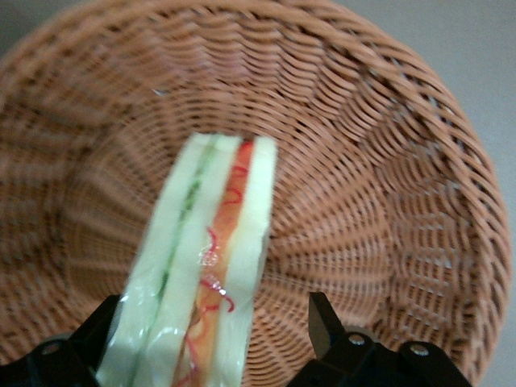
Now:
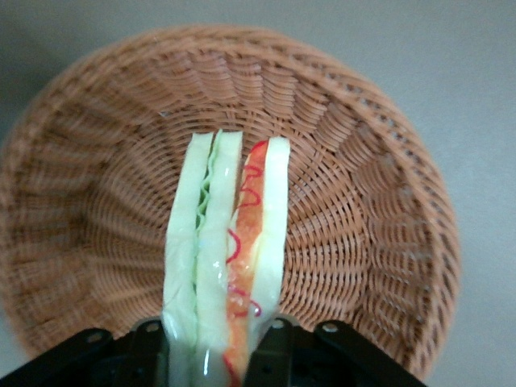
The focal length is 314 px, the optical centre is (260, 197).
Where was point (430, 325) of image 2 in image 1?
[474, 347]
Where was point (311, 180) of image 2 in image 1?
[330, 173]
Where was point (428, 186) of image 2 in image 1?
[477, 181]
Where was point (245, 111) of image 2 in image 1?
[255, 92]
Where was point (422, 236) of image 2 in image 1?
[466, 241]
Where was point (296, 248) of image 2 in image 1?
[310, 252]
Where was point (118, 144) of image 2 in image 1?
[104, 126]
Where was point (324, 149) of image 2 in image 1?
[345, 138]
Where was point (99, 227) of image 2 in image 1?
[78, 224]
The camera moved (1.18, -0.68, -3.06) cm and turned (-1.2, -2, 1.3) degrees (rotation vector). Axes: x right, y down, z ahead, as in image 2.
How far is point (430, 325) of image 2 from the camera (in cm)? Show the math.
Same point in image 1: (474, 347)
Lens distortion: small
Corrected for the turn = (474, 347) rotated by (1.2, 2, -1.3) degrees = (492, 338)
Disparity in x = 492 - 430 = 62 px
Pixels from centre = 492 - 260 = 232 px
Depth = (focal length · move right - pixels from centre · move ahead) / disparity = (314 · 1.18 - 232 · (-3.06)) / 62 = (370.52 - (-709.92)) / 62 = 1080.44 / 62 = 17.4 cm
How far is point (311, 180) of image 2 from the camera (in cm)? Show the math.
Same point in image 1: (330, 173)
Lens distortion: small
Corrected for the turn = (330, 173) rotated by (1.2, 2, -1.3) degrees = (341, 164)
Disparity in x = 341 - 311 = 30 px
Pixels from centre = 341 - 260 = 81 px
Depth = (focal length · move right - pixels from centre · move ahead) / disparity = (314 · 1.18 - 81 · (-3.06)) / 30 = (370.52 - (-247.86)) / 30 = 618.38 / 30 = 20.6 cm
